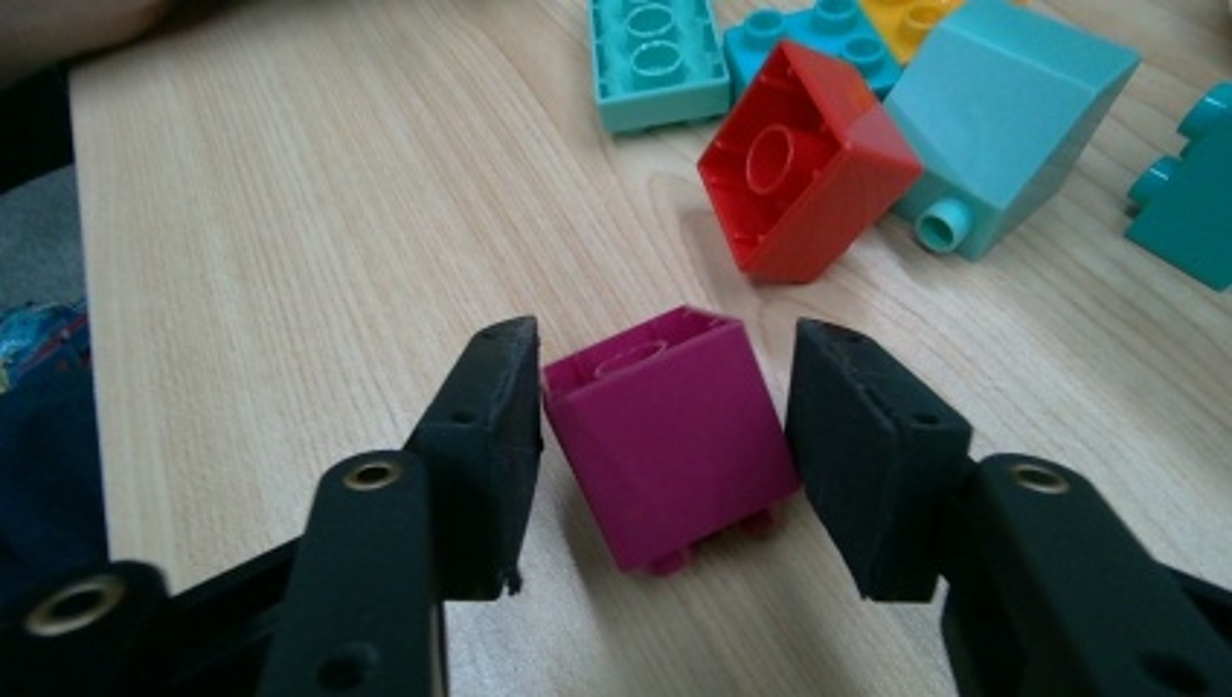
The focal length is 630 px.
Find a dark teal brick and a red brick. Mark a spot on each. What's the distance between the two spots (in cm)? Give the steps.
Dark teal brick: pixel (1189, 187), depth ≈ 10.9 cm
Red brick: pixel (803, 164), depth ≈ 11.4 cm
Gap in the image plane ≈ 6.7 cm
Depth gap = 11.4 − 10.9 = 0.5 cm
Distance = √(gap in the image plane² + depth gap²) = √(6.7² + 0.5²) = 6.7 cm
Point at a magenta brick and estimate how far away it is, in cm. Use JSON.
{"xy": [669, 437], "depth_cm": 8.4}
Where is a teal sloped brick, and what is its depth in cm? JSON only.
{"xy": [1003, 123], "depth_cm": 11.2}
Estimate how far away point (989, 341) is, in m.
0.12
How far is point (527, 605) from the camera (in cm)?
10.6
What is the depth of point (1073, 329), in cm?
11.6
